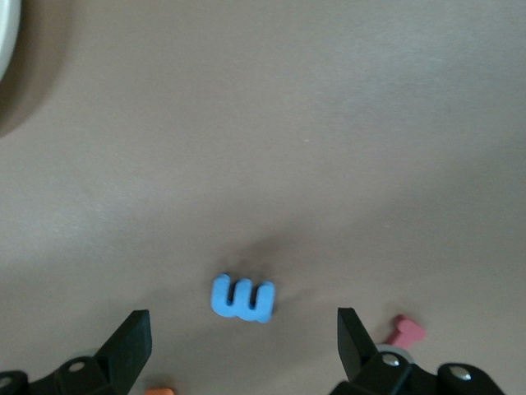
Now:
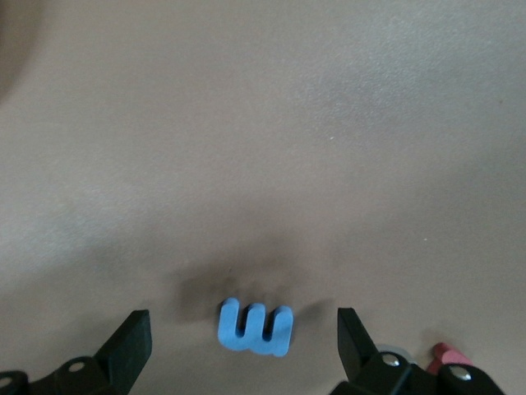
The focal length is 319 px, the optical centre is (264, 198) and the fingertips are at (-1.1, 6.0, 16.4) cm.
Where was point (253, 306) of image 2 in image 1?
[241, 281]
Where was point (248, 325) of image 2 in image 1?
[237, 296]
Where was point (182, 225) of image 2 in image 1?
[182, 212]
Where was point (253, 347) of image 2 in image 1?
[240, 314]
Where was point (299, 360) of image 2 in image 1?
[280, 326]
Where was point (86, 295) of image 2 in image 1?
[104, 270]
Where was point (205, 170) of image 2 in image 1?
[202, 167]
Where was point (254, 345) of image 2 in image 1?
[241, 312]
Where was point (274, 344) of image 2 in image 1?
[258, 312]
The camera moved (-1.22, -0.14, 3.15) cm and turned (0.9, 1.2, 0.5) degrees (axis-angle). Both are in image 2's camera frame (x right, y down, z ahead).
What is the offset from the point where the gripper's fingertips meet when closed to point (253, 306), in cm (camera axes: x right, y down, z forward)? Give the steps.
In image 1: (241, 281)
Lens distortion: small
Without the rotation = (241, 281) rotated by (-0.9, -1.2, -0.5) degrees = (235, 287)
Parallax in y = 287 - 306 = -19 px
Pixels from centre = 287 - 198 = 89 px
Depth = (focal length * move down - pixels from centre * move ahead) / parallax = (319 * (-0.14) - 89 * 3.15) / (-19) = (-44.66 - 280.35) / (-19) = -325.01 / (-19) = 17.1 cm
Right of the camera = (x - centre x) * depth / focal length = (253 - 264) * 17.1 / 319 = -0.6 cm
Down from the camera = (y - centre y) * depth / focal length = (306 - 198) * 17.1 / 319 = 5.8 cm
Offset = (right, down, depth) - fingertips = (-0.6, 5.8, 17.1) - (-1.1, 6.0, 16.4) = (0.5, -0.2, 0.7) cm
If I closed now, would that point be between the fingertips? maybe
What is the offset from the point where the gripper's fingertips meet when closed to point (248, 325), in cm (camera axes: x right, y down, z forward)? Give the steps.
In image 1: (237, 296)
Lens distortion: small
Without the rotation = (237, 296) rotated by (-0.9, -1.2, -0.5) degrees = (231, 302)
Parallax in y = 302 - 325 = -23 px
Pixels from centre = 302 - 198 = 104 px
Depth = (focal length * move down - pixels from centre * move ahead) / parallax = (319 * (-0.14) - 104 * 3.15) / (-23) = (-44.66 - 327.6) / (-23) = -372.26 / (-23) = 16.2 cm
Right of the camera = (x - centre x) * depth / focal length = (248 - 264) * 16.2 / 319 = -0.8 cm
Down from the camera = (y - centre y) * depth / focal length = (325 - 198) * 16.2 / 319 = 6.4 cm
Offset = (right, down, depth) - fingertips = (-0.8, 6.4, 16.2) - (-1.1, 6.0, 16.4) = (0.3, 0.4, -0.2) cm
If I closed now, would that point be between the fingertips? yes
